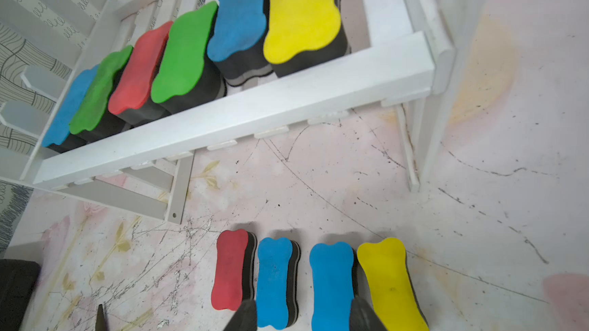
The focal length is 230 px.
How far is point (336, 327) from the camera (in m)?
0.177
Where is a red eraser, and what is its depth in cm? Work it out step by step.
Pixel: (236, 242)
Edge pixels: (216, 268), (253, 270)
Span in the image = √((253 − 216)² + (270 − 268)²) = 37 px
True span ≈ 3.9 cm
Distance from the camera = focal length × true span ÷ span in the image = 230 × 3.9 ÷ 37 = 24.2 cm
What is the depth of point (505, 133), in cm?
19.6
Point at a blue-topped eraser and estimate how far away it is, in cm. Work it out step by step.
Pixel: (277, 309)
Edge pixels: (257, 283), (296, 284)
Span in the image = √((296 − 257)² + (284 − 283)²) = 39 px
True span ≈ 3.6 cm
Distance from the camera = focal length × true span ÷ span in the image = 230 × 3.6 ÷ 39 = 21.2 cm
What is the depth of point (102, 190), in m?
0.222
